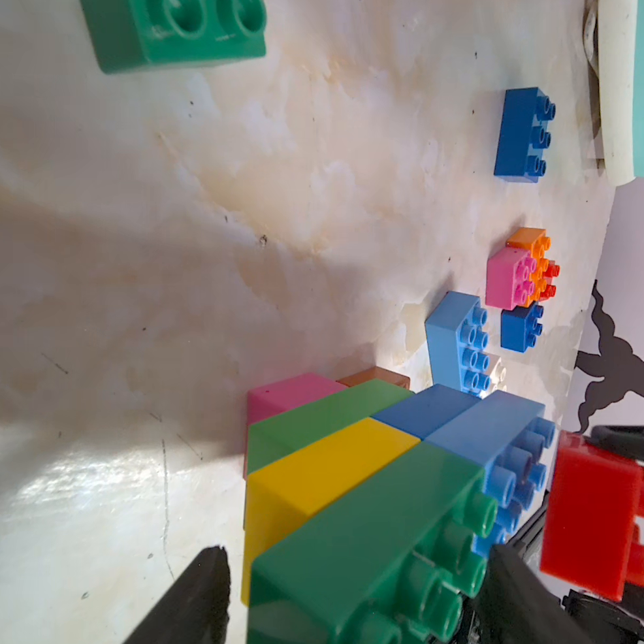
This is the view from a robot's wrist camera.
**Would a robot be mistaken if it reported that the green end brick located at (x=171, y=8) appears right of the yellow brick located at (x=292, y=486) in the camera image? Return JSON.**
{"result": "yes"}

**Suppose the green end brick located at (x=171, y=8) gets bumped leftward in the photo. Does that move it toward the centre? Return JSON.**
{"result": "no"}

